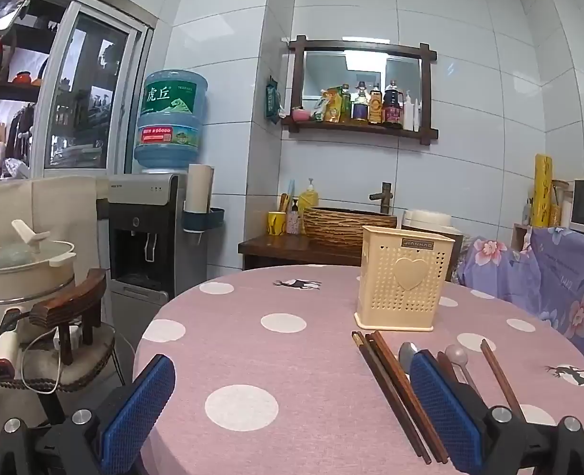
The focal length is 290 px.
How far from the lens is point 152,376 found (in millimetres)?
84

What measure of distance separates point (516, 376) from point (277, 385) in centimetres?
32.7

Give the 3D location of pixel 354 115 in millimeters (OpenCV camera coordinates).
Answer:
(293, -588, 1292)

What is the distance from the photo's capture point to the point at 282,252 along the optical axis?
1.056m

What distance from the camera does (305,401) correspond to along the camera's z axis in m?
0.256

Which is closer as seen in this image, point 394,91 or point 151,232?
point 151,232

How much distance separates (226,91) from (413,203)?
100.9cm

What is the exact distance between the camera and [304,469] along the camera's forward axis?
16.9cm

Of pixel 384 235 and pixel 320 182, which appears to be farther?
pixel 320 182

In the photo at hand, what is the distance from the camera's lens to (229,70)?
1077mm

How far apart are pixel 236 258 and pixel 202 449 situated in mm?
1011

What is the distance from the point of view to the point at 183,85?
914 millimetres

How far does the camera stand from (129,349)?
1.024m

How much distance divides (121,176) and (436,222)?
1.125m

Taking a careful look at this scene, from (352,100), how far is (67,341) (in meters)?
1.428

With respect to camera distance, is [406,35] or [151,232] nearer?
[151,232]

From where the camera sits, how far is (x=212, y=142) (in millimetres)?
1135

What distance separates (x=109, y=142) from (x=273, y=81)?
2.487ft

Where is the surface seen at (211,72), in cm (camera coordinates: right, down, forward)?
(-34.3, -72.6, 109.5)

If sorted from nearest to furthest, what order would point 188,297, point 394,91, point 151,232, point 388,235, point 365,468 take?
point 365,468, point 388,235, point 188,297, point 151,232, point 394,91

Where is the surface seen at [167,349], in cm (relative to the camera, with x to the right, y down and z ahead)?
(-15.9, 13.8, 32.7)

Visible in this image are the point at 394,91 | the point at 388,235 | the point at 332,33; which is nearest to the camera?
the point at 388,235

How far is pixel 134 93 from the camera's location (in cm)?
103.3
